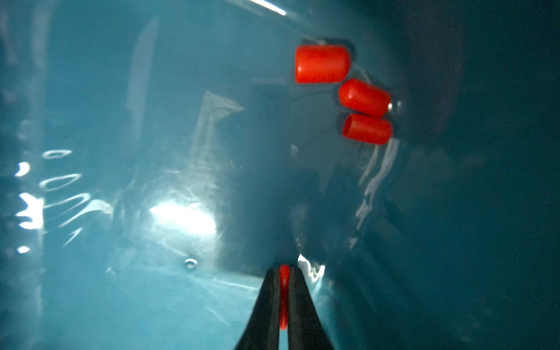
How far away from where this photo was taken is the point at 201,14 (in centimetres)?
6.6

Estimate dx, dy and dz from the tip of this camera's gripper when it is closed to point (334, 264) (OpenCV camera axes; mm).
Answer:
(26, -6, 3)

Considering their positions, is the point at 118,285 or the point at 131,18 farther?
the point at 118,285

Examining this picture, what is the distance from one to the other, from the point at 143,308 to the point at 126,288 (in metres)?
0.01

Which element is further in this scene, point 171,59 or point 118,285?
point 118,285

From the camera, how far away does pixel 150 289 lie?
0.10 metres

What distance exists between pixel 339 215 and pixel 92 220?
108 mm

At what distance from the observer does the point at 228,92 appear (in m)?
0.07

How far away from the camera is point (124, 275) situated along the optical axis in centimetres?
9.3

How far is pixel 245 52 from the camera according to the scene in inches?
2.77

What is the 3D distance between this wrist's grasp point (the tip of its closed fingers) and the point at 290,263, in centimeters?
0.9

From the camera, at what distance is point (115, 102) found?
0.07m

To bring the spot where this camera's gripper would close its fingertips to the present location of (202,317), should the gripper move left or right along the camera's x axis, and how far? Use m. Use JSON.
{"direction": "left", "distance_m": 0.042}

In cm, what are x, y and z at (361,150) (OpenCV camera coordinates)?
(3.4, -0.8, 8.4)

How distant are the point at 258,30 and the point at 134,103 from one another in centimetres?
5.1

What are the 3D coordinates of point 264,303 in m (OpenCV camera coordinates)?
(-0.006, 0.045, 0.071)

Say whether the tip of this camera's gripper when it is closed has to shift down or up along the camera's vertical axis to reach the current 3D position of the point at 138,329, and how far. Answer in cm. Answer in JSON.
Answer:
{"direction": "down", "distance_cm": 2.7}

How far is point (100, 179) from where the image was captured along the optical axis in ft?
0.26

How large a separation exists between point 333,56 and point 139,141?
77 mm

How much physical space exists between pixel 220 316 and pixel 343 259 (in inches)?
2.79

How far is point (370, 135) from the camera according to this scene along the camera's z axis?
75 mm

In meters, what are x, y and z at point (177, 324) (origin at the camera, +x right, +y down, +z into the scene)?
(-0.055, 0.076, 0.103)

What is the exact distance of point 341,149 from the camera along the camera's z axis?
0.08 m

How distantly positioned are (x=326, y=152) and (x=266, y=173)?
0.088 ft
